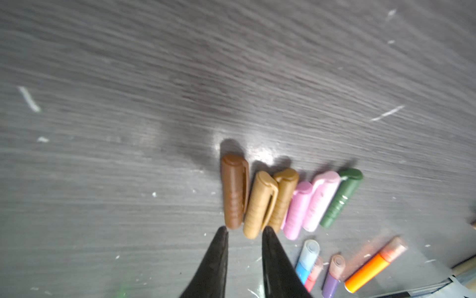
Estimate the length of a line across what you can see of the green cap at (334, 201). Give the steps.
True span ≈ 5.7 cm
Edge pixels: (321, 225), (354, 168)
Apparent span = √((354 − 321)² + (225 − 168)²) = 66 px
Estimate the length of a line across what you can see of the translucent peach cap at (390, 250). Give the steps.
True span ≈ 3.8 cm
Edge pixels: (383, 258), (403, 240)
Apparent span = √((403 − 383)² + (258 − 240)²) = 27 px
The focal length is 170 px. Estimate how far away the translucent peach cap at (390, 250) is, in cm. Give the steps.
Distance from the camera = focal length × true span ÷ apparent span = 170 × 3.8 ÷ 27 = 23.9 cm
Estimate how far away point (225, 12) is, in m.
0.066
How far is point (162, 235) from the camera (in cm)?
12.9
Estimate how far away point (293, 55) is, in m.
0.080
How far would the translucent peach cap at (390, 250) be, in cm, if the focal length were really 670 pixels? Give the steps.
Distance from the camera = focal length × true span ÷ apparent span = 670 × 3.8 ÷ 27 = 94.3 cm
